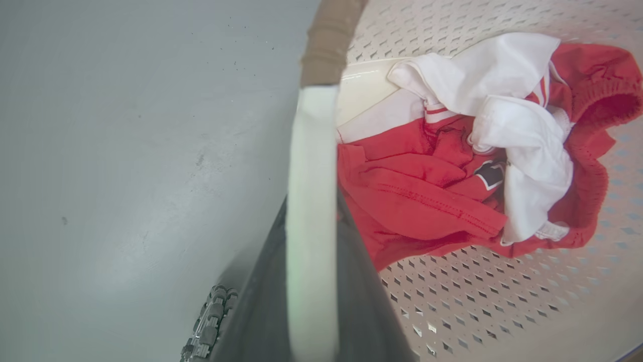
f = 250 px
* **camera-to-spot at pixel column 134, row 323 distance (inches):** 12.5
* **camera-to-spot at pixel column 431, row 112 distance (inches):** 9.0
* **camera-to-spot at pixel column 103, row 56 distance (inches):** 11.2
